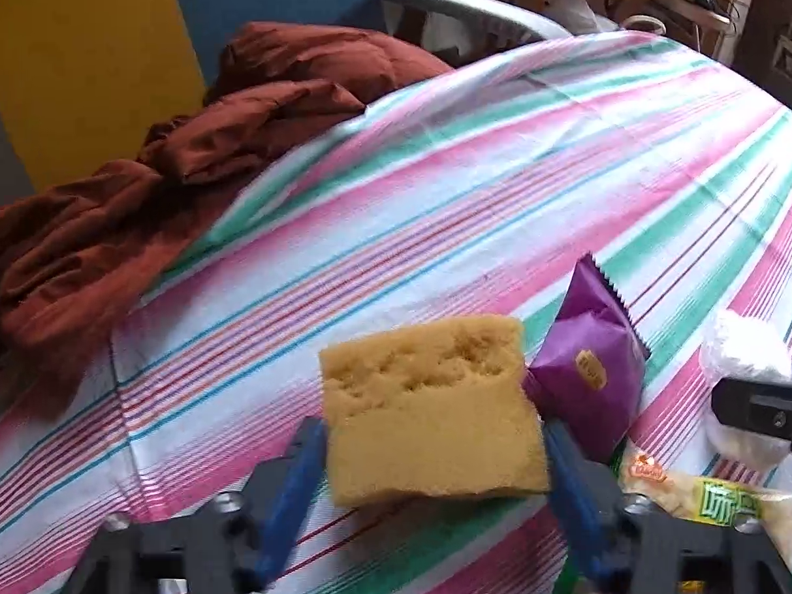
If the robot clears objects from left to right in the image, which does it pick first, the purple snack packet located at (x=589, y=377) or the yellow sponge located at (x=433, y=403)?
the yellow sponge
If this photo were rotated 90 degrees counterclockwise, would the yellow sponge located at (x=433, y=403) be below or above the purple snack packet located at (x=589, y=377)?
below
